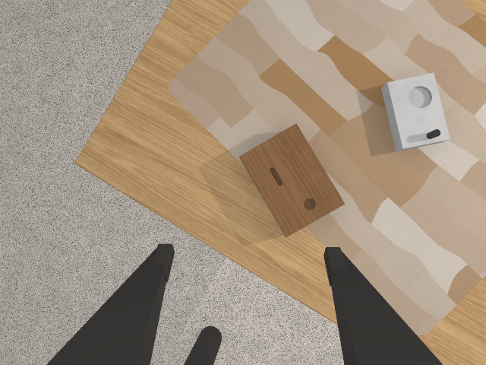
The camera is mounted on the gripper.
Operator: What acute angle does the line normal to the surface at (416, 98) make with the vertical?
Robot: ~0 degrees
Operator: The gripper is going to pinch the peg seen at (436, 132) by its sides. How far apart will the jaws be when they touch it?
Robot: ~1 centimeter
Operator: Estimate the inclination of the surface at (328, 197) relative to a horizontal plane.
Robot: ~0 degrees
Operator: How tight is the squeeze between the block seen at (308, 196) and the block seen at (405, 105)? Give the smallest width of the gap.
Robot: ~11 centimeters
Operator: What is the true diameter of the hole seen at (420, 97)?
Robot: ~3 centimeters
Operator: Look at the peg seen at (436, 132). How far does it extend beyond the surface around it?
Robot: ~2 centimeters
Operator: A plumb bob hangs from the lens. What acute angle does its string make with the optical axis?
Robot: ~6 degrees
